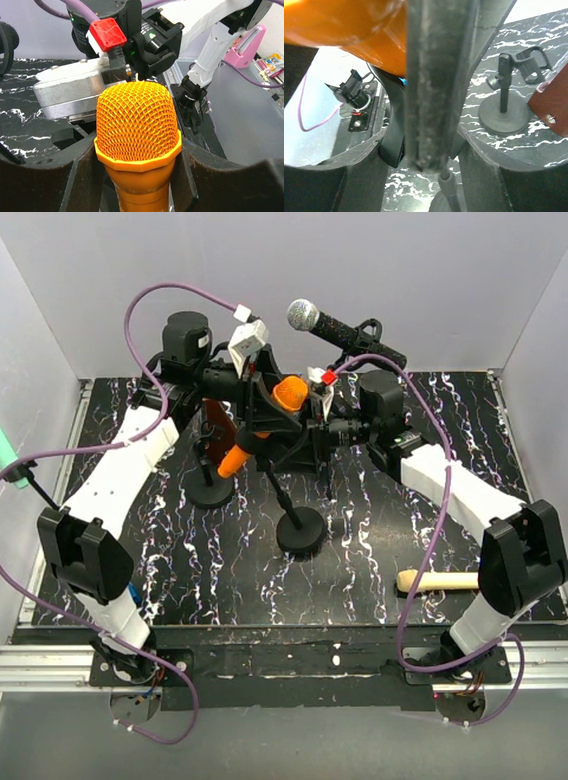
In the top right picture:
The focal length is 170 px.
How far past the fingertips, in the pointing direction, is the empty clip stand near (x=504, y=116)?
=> About 162 millimetres along the axis.
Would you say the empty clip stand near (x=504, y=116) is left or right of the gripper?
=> Right for the empty clip stand near (x=504, y=116).
